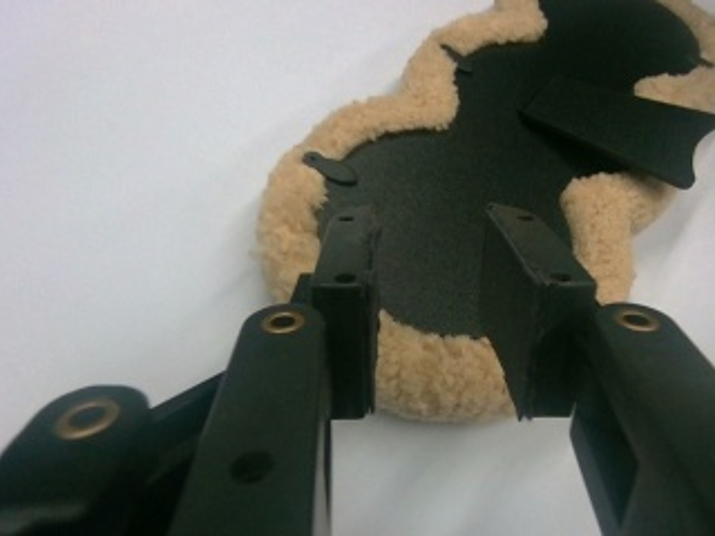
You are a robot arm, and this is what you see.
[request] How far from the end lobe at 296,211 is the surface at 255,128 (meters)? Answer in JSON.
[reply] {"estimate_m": 0.077}
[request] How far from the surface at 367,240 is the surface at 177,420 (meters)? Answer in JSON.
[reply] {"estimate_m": 0.047}
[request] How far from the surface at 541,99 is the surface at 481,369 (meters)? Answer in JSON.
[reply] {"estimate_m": 0.131}
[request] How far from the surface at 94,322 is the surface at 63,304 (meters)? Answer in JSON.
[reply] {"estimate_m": 0.013}
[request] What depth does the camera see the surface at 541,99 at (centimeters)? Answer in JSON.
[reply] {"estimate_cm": 20.4}
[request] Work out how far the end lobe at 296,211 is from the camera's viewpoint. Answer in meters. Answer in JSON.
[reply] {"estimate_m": 0.165}
